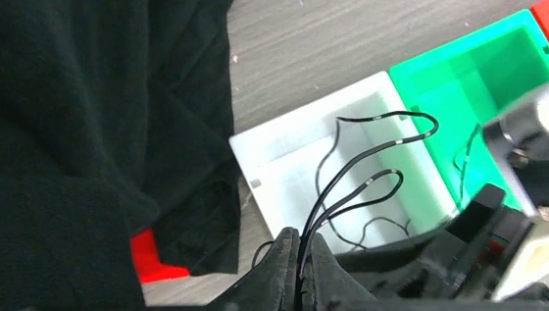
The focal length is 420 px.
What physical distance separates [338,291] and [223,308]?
56 mm

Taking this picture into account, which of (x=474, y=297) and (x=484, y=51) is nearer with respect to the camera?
(x=474, y=297)

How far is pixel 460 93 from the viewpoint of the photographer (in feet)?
1.22

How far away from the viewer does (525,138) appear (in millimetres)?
129

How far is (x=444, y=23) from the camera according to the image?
1.284 ft

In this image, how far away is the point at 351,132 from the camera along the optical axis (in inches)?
14.46

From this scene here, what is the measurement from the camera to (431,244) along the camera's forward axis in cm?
16.2

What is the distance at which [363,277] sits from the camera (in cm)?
21.0

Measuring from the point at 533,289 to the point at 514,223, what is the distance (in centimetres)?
3.3

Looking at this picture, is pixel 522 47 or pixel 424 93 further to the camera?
pixel 424 93

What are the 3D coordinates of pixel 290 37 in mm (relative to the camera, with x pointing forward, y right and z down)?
(390, 16, -105)

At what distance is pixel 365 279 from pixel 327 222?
0.14 meters

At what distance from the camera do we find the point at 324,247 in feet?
0.40

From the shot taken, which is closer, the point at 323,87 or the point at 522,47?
the point at 522,47

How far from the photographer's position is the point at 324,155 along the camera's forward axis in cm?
36.4

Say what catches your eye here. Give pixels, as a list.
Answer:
- white bin [282,151]
- thin black cable [401,113]

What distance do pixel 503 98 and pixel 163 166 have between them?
291mm

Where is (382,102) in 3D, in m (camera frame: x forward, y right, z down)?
(0.298, 0.077, -0.037)
